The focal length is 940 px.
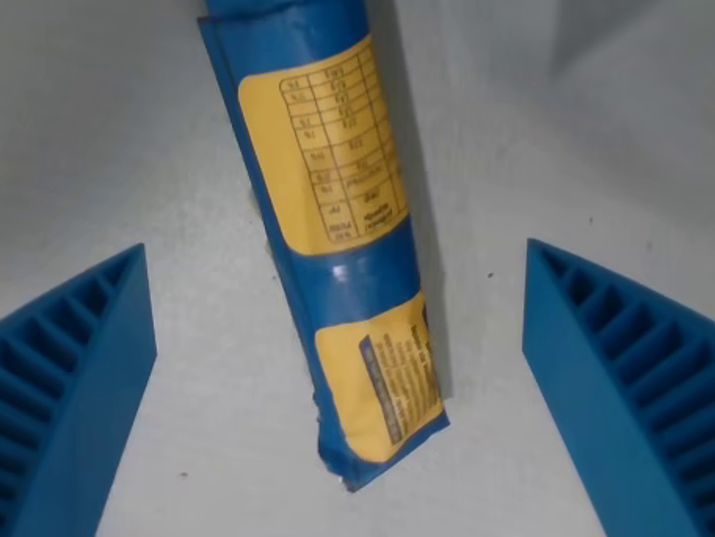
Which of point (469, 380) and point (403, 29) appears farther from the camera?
point (469, 380)

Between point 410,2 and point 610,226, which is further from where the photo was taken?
point 610,226

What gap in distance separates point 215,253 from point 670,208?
0.129 meters

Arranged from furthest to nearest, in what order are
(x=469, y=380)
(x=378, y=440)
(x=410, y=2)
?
(x=469, y=380) → (x=378, y=440) → (x=410, y=2)

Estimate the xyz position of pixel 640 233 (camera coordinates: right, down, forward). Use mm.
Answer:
(80, -10, 272)

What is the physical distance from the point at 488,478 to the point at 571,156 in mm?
112

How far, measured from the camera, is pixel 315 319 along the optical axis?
0.252m

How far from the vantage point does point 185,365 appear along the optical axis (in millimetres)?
287

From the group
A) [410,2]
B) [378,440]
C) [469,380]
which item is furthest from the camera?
[469,380]

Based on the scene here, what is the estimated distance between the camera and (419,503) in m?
0.315

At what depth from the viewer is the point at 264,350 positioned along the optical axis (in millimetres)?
285

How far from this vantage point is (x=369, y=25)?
0.242 metres

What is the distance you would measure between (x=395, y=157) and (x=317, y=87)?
0.100ft

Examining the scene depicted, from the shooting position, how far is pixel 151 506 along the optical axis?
0.311m

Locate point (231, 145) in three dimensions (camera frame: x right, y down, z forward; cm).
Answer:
(-3.4, -3.3, 25.5)

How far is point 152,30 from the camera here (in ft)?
0.789

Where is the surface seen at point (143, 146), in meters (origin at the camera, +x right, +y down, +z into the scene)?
(-0.058, -0.033, 0.254)

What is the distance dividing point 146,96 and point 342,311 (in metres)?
0.076

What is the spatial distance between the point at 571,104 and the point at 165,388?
0.478ft

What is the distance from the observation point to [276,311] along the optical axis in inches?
10.99

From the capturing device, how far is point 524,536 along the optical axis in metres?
0.323

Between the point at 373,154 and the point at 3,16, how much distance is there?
0.326 ft

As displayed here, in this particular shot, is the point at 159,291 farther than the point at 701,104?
Yes
